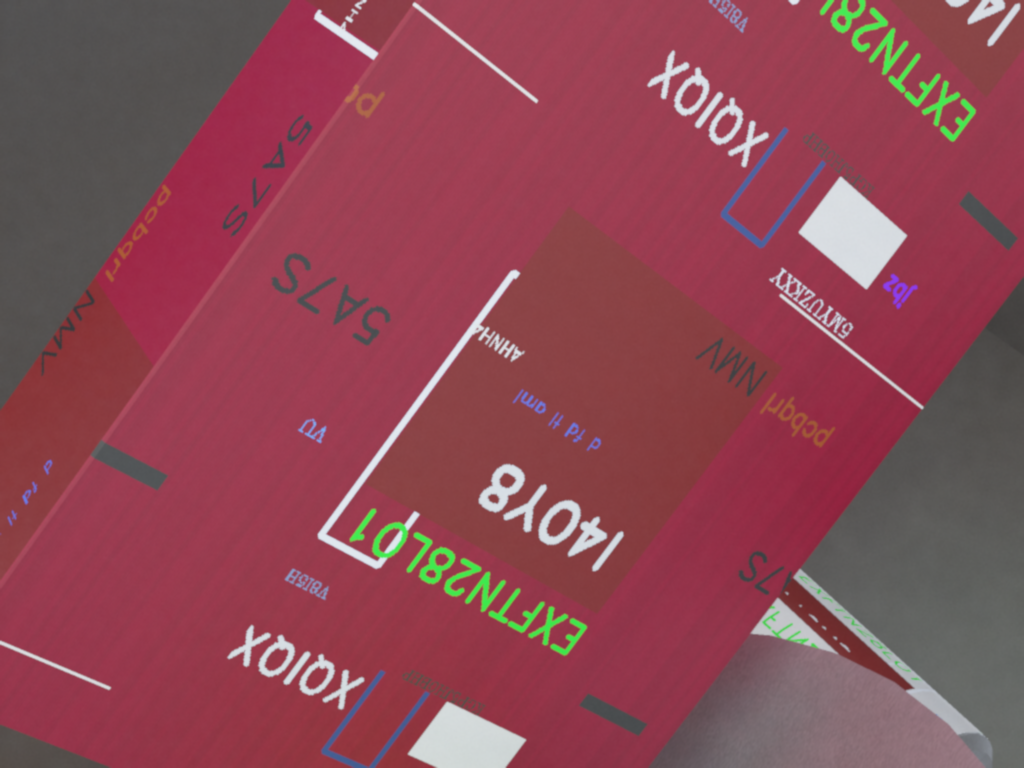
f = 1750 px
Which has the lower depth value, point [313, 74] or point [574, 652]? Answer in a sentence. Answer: Pretty sure it's point [313, 74].
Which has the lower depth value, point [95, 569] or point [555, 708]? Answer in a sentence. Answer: Pretty sure it's point [95, 569].
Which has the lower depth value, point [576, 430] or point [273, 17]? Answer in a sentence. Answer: Pretty sure it's point [576, 430].
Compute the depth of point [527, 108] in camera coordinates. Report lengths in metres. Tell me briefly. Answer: Around 0.392 m.
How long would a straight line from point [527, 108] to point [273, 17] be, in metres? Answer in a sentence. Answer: I get 0.671 m.
